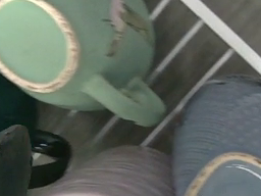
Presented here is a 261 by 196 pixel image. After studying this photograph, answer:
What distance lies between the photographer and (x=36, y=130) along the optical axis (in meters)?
0.269

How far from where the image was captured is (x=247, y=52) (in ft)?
0.714

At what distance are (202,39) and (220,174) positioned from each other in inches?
5.45

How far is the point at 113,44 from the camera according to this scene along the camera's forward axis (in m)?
0.217

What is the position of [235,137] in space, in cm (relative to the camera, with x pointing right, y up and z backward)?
(4.2, -1.5, -17.2)

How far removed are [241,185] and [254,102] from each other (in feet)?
0.158

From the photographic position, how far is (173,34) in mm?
291

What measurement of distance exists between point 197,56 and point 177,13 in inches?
1.22

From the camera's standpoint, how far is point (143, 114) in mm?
225

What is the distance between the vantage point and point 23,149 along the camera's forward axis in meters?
0.146

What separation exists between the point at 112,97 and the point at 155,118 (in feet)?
0.097

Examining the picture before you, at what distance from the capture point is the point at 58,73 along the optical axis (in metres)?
0.206

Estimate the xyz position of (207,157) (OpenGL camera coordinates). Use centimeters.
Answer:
(3.0, -2.3, -17.0)

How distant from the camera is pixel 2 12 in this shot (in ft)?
0.674

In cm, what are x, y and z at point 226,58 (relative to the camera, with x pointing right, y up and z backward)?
(6.3, 2.6, -28.3)

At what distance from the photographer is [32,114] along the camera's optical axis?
10.80 inches
